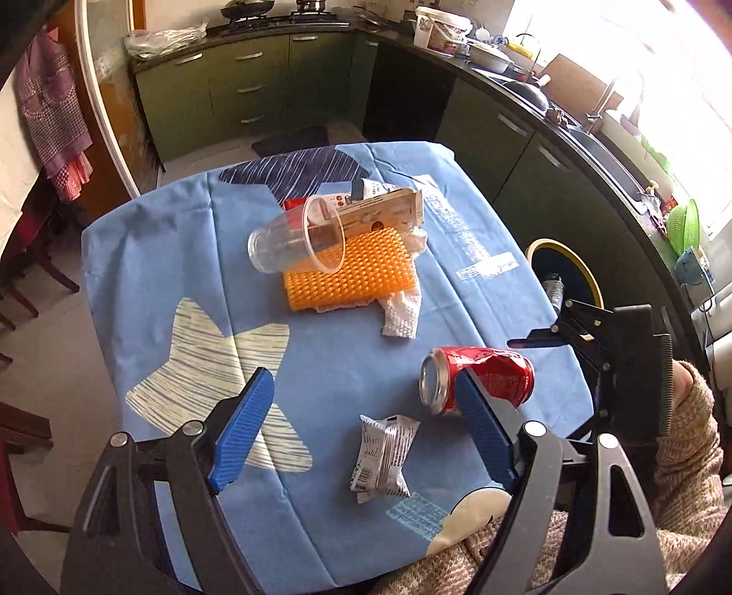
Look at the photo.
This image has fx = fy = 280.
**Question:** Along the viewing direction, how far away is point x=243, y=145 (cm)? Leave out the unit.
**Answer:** 151.2

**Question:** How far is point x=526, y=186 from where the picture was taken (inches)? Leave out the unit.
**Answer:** 30.1

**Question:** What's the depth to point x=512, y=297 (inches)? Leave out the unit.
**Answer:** 13.9

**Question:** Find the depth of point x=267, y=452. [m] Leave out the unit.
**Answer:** 0.227

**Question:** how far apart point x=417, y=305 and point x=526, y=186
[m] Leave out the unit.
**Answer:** 0.762

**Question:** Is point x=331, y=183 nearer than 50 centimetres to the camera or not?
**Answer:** Yes.

